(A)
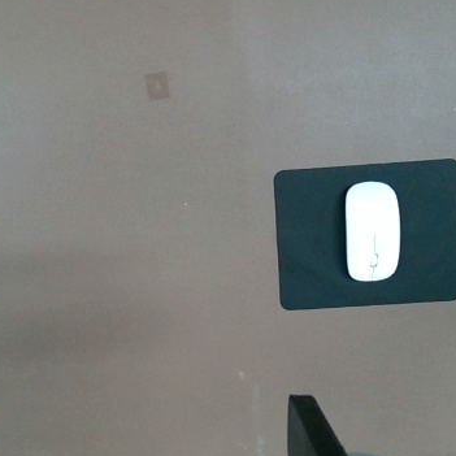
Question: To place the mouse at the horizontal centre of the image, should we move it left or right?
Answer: left

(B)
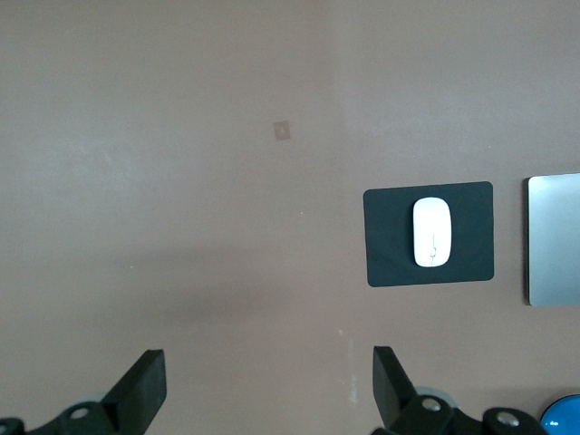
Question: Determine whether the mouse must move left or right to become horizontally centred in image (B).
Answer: left

